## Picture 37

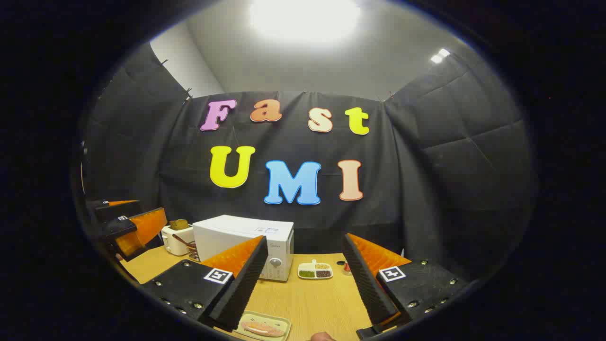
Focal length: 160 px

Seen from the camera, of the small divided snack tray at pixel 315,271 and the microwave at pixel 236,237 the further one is the small divided snack tray.
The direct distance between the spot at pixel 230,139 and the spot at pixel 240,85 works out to 2.113 m.
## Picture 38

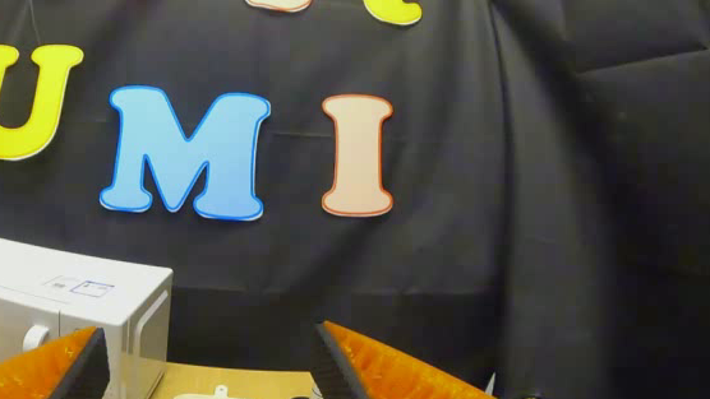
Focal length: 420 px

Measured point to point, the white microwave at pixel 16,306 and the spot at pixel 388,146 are 0.779 m apart.
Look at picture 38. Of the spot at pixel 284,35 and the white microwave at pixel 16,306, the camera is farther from the spot at pixel 284,35.
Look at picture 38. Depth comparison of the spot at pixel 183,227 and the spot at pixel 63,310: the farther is the spot at pixel 183,227.
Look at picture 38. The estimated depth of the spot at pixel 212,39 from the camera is 0.801 m.
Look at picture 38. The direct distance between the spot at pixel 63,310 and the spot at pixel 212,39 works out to 0.720 m.
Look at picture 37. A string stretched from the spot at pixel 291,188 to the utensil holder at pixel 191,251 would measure 0.705 m.
